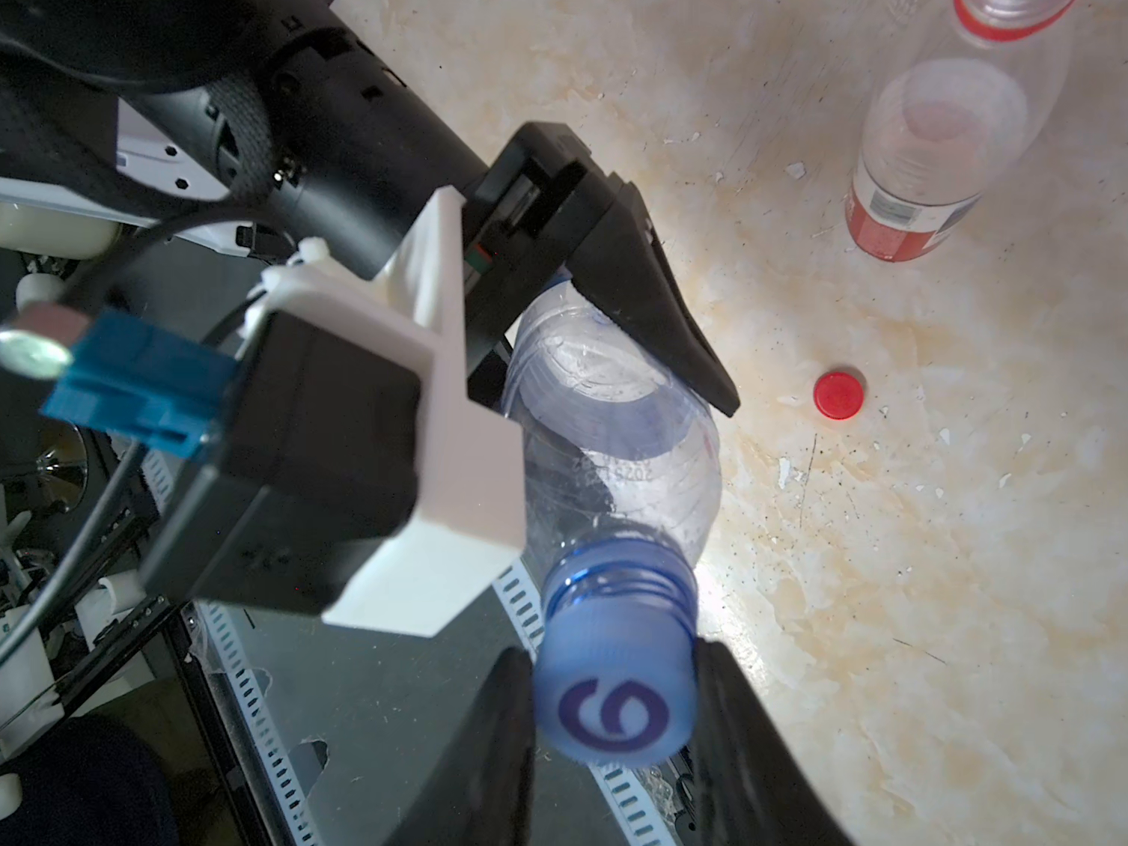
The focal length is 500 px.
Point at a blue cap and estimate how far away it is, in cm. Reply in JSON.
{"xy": [615, 685], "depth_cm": 8.2}
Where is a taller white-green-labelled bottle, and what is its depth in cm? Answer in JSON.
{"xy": [974, 67], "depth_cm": 16.4}
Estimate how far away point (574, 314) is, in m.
0.147
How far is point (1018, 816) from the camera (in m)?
0.321
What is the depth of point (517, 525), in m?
0.083
